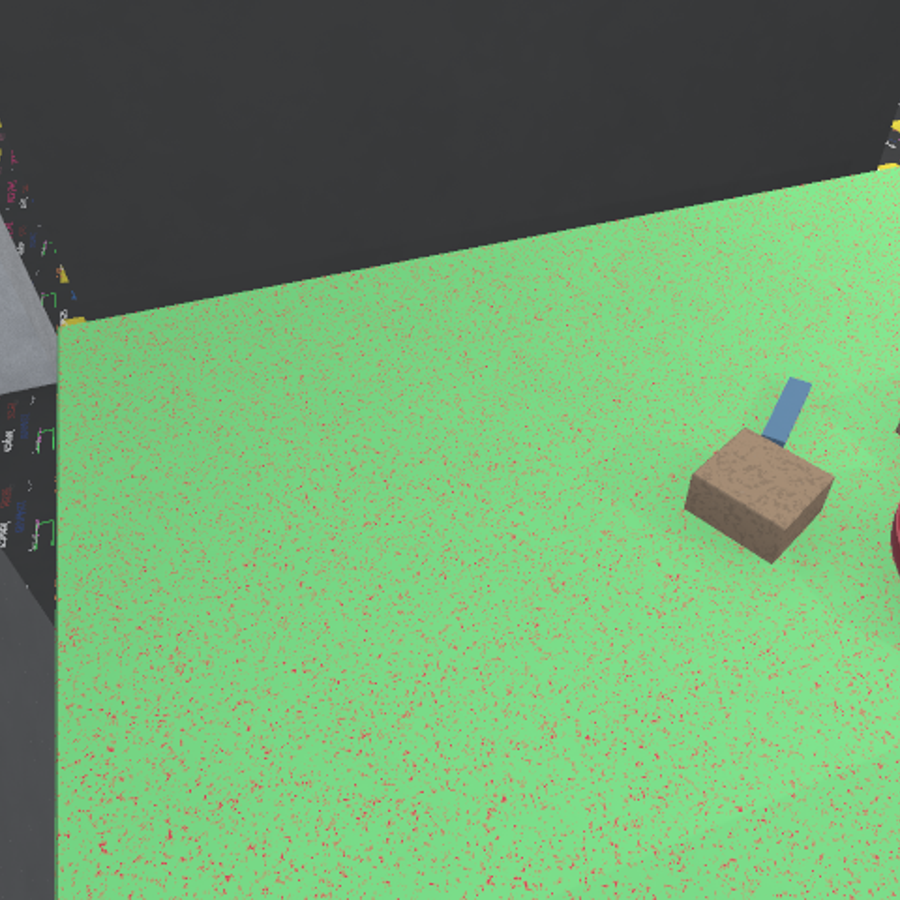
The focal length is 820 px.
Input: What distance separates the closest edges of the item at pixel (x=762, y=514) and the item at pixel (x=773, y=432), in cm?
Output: 3 cm
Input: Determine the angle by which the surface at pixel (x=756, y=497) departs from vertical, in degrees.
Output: 89°
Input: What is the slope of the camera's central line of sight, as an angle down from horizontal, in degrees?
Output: 44°
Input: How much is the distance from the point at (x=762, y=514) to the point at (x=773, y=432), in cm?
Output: 10 cm
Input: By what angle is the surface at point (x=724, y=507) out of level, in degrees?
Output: 89°
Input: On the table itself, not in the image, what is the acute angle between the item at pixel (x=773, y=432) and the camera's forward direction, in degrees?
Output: 35°
